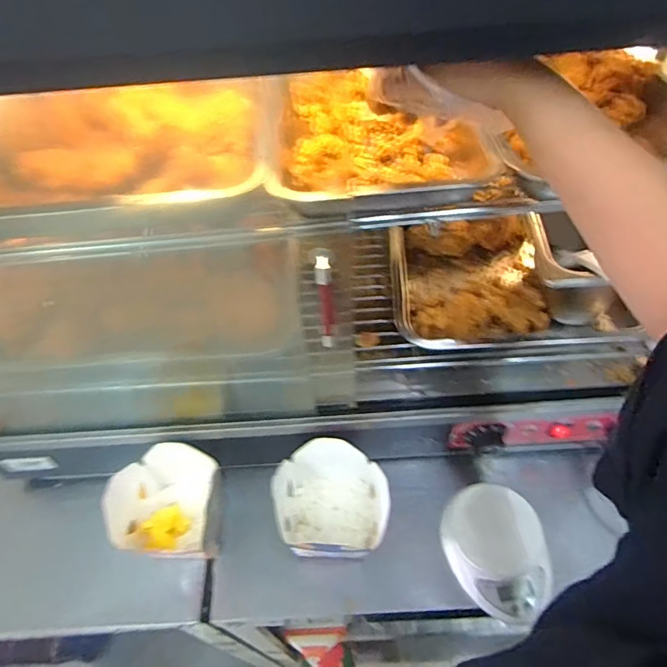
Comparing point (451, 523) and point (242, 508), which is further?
point (242, 508)

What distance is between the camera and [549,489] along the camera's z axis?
663mm

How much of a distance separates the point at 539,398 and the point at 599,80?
36.3 centimetres

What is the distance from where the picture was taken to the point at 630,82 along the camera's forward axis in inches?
20.31

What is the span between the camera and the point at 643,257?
307mm

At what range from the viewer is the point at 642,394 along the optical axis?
0.305 meters

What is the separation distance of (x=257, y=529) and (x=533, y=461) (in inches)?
15.73

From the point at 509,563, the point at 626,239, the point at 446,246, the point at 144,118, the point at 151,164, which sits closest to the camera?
the point at 626,239

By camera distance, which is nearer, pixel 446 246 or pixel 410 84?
pixel 410 84

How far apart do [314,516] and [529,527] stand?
0.265 meters

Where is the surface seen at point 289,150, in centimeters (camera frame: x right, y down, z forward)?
(-4.5, -18.7, 48.0)

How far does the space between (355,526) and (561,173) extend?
45.7 cm

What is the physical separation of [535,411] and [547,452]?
93mm

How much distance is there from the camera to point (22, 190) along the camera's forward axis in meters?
0.429

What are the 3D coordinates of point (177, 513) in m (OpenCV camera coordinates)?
(-0.198, 0.230, 0.595)

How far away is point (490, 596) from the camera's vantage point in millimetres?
540

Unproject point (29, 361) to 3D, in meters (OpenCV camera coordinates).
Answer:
(-0.348, 0.032, 0.533)

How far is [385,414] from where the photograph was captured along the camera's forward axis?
23.75 inches

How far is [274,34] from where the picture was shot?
0.515 metres

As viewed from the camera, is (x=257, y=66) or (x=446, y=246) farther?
(x=446, y=246)

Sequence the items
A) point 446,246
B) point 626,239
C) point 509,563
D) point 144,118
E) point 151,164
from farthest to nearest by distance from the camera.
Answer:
1. point 446,246
2. point 509,563
3. point 144,118
4. point 151,164
5. point 626,239

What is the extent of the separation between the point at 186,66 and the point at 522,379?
1.762 ft

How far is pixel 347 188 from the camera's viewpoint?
42.7 cm
